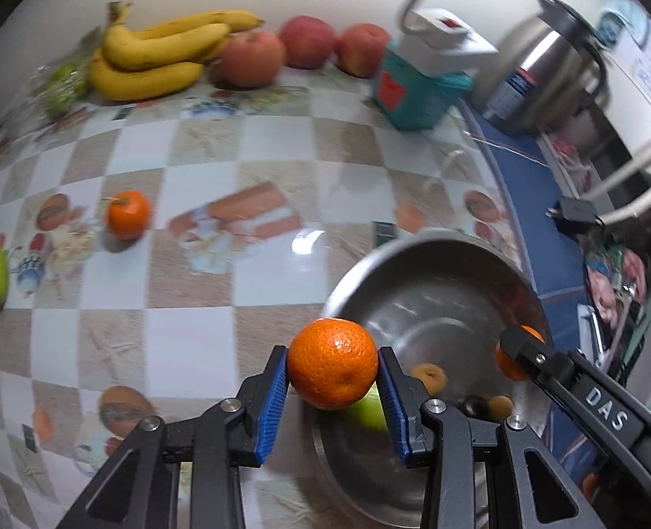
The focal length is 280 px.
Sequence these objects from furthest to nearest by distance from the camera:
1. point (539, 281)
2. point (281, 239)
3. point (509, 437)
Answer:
point (539, 281)
point (281, 239)
point (509, 437)

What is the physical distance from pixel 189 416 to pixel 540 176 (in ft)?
1.774

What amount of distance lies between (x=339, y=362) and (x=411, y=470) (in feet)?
0.496

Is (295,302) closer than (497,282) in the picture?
Yes

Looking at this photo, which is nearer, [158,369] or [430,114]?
[158,369]

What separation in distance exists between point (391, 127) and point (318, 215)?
151mm

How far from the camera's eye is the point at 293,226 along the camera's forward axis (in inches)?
8.18

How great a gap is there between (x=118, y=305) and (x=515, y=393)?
0.348 meters

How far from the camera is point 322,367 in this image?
0.309 ft

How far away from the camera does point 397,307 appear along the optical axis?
204mm

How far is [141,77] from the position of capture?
0.202 metres

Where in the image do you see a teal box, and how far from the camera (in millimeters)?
[415,98], 234 millimeters

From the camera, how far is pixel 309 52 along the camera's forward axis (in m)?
0.259

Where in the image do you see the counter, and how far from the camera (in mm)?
[199, 324], 171 mm

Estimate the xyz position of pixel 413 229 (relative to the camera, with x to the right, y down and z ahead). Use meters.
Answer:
(0.076, -0.030, 0.229)

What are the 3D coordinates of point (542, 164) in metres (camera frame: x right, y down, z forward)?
(0.382, -0.185, 0.356)

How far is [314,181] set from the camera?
0.738 feet

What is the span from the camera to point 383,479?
15.5cm

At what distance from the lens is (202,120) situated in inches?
8.91

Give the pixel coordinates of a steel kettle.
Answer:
[546, 85]
